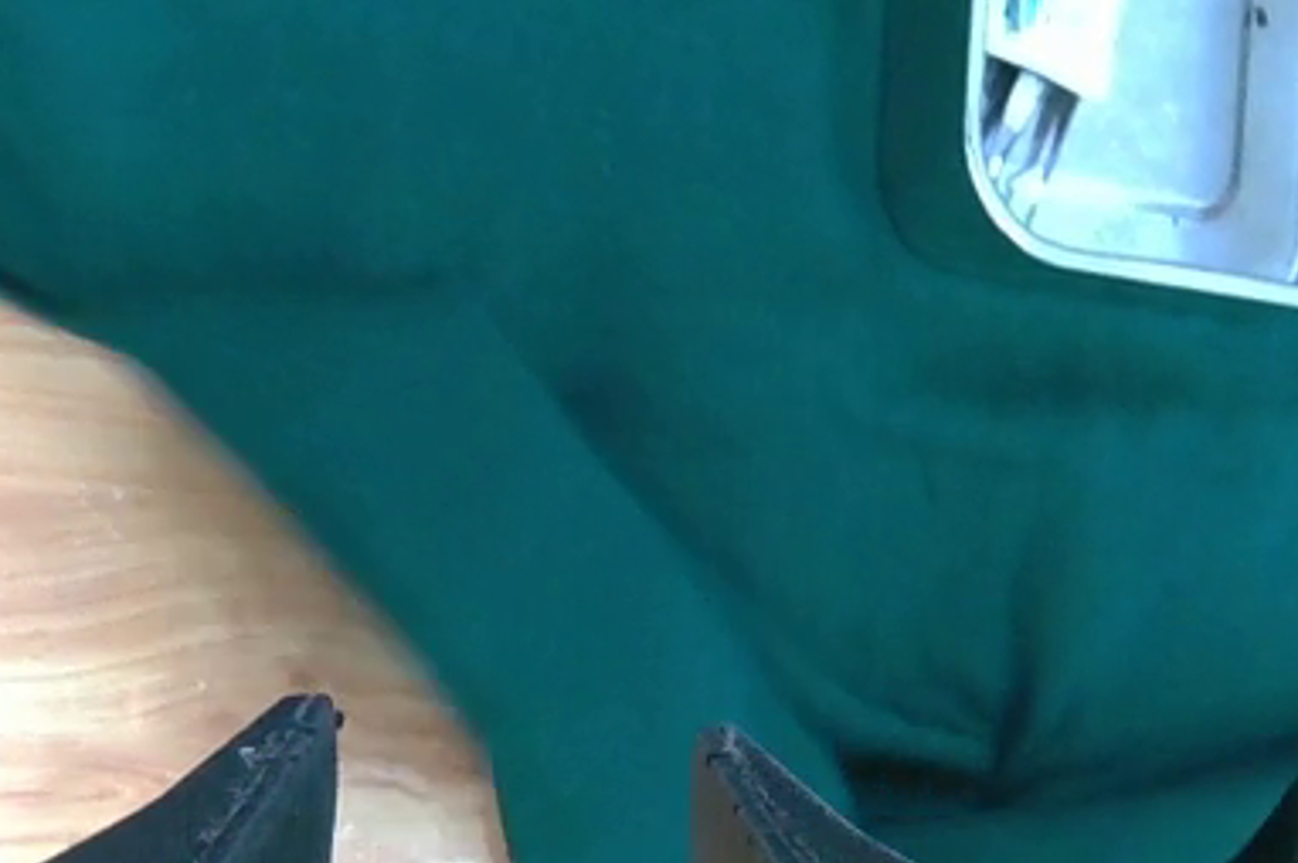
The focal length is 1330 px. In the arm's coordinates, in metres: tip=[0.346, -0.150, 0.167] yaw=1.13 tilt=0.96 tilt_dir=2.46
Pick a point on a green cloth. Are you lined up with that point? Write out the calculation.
Green cloth: at (480, 113)
Going straight down, the gripper lands at: (295, 690)
Offset right in the image ≈ 0.037 m
Offset up in the image ≈ 0.131 m
Image right, in the arm's axes = (cos(yaw), sin(yaw)) = (cos(1.13), sin(1.13)) = (0.427, 0.904)
Image up, in the arm's axes = (-sin(yaw), cos(yaw)) = (-0.904, 0.427)
Move = offset right · image right + offset up · image up = 0.037 · (0.427, 0.904) + 0.131 · (-0.904, 0.427) = (-0.103, 0.089) m
New position = tip + move = (0.346, -0.150) + (-0.103, 0.089) = (0.243, -0.061) m
Distance to move = √((-0.103)² + 0.089²) = 0.136 m
Lined up (within 0.02 m)? 0.136 ≥ 0.02, so no
